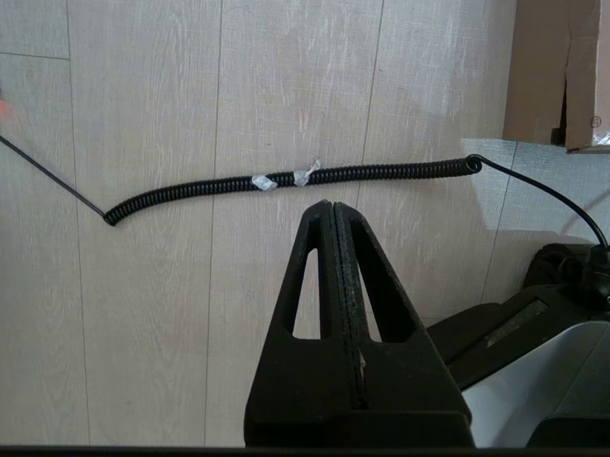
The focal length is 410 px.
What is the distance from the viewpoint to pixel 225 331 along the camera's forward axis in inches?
25.14

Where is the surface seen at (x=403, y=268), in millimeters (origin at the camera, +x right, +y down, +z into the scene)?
(142, 58, 603)

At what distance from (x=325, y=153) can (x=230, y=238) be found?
184 mm

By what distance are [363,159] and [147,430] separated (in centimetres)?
56.9

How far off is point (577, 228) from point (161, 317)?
627mm

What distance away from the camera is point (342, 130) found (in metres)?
0.565

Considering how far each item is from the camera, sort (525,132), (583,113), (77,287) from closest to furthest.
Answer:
1. (583,113)
2. (525,132)
3. (77,287)

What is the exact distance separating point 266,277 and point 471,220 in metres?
0.306

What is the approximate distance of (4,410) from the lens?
2.236ft

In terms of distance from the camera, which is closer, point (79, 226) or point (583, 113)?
point (583, 113)

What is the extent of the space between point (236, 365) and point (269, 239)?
0.217 metres

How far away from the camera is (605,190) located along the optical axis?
57.2 cm

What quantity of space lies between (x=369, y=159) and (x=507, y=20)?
24.3 cm

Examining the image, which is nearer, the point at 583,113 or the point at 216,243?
the point at 583,113

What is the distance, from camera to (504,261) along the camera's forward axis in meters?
0.601

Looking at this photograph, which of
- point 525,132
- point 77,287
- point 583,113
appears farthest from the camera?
point 77,287

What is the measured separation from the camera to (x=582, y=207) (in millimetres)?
578

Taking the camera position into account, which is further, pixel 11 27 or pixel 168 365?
pixel 168 365

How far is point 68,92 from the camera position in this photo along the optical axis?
557 millimetres

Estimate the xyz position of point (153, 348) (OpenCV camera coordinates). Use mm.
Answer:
(-243, 192, 648)

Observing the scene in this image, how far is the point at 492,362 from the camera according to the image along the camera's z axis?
36.4 cm

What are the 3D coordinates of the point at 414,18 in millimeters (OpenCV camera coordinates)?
(139, -268, 529)

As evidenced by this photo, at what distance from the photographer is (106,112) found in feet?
1.848
